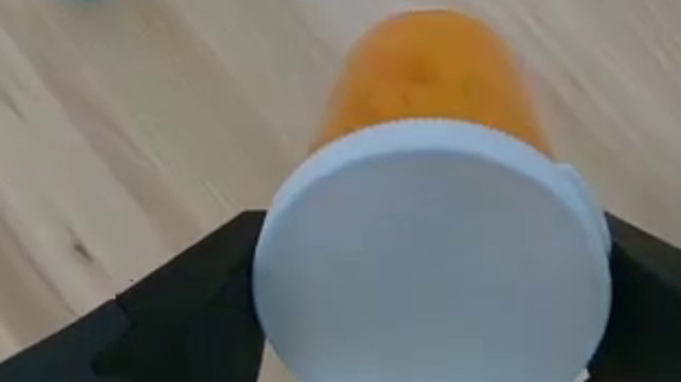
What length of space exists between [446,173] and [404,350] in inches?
0.98

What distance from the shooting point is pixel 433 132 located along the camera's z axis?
84 mm

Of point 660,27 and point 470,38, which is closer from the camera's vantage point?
point 470,38

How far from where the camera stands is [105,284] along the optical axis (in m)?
0.373

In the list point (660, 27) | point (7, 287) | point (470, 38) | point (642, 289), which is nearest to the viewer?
point (642, 289)

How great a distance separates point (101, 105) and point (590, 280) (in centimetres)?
16.5

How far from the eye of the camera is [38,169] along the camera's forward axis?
368mm

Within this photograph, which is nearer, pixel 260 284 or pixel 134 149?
pixel 260 284

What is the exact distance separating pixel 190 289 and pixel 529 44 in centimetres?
15.0

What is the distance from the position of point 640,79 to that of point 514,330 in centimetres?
13.6

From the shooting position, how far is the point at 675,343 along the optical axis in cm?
7.6

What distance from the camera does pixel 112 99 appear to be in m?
0.210

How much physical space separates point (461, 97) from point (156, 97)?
12.7cm

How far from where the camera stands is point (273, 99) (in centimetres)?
20.7

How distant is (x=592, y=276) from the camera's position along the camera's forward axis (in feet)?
0.284

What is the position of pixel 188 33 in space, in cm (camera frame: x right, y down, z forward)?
(-4.5, -4.7, 20.6)

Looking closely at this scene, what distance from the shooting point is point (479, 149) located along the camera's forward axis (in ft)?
0.271

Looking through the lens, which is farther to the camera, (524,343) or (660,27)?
(660,27)

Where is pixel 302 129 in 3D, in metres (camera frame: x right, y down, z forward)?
(-0.011, -0.018, 0.208)

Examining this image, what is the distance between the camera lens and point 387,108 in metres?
0.104

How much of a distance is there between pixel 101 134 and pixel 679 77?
6.69 inches

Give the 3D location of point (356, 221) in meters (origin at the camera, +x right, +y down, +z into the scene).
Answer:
(0.002, 0.004, 0.087)

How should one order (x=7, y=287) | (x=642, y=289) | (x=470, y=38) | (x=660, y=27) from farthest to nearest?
(x=7, y=287)
(x=660, y=27)
(x=470, y=38)
(x=642, y=289)
